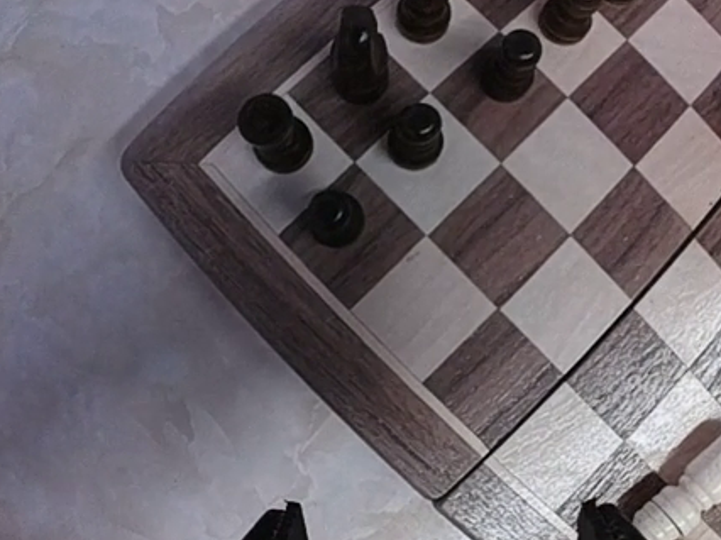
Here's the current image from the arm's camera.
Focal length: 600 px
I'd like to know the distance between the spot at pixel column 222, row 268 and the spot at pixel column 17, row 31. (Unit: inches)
5.6 in
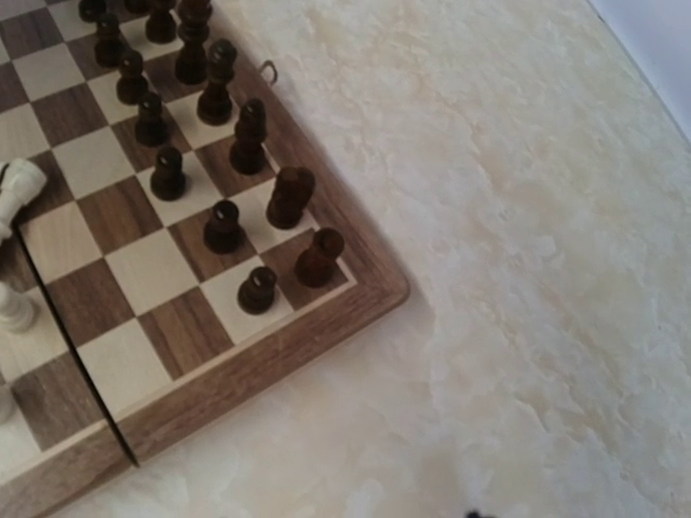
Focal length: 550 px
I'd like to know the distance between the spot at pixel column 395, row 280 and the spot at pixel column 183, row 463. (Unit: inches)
5.0 in
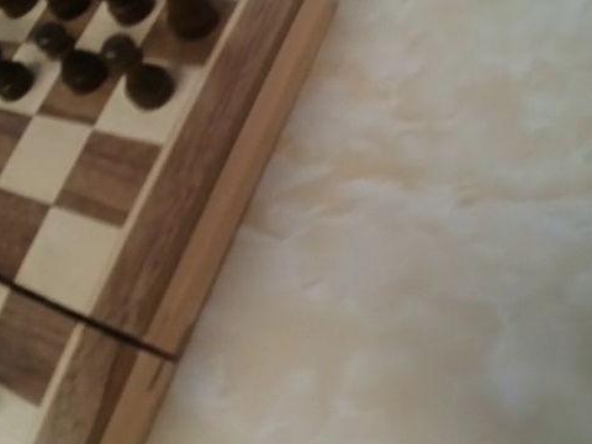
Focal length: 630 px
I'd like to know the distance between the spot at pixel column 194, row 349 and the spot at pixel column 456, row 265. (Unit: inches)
3.2 in
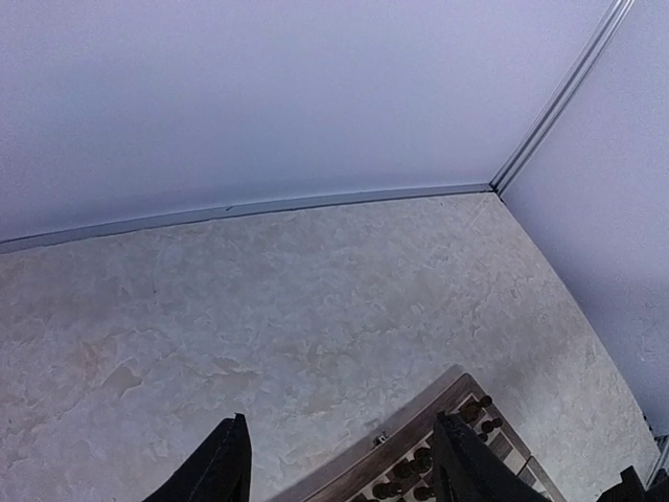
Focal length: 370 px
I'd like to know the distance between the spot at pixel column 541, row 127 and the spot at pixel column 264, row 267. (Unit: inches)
26.1 in
